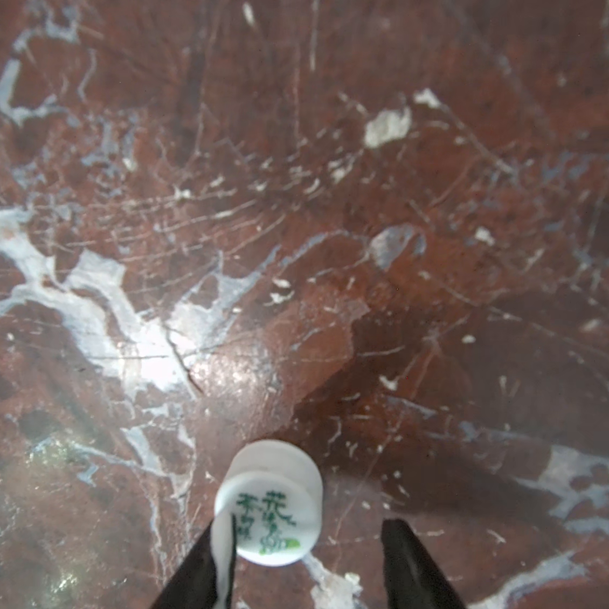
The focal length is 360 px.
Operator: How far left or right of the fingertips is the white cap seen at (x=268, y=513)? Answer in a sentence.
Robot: The left-right offset of the white cap seen at (x=268, y=513) with respect to the end effector is 1.0 cm to the left.
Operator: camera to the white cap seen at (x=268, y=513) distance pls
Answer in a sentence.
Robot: The white cap seen at (x=268, y=513) lies at roughly 9.4 cm from the camera.
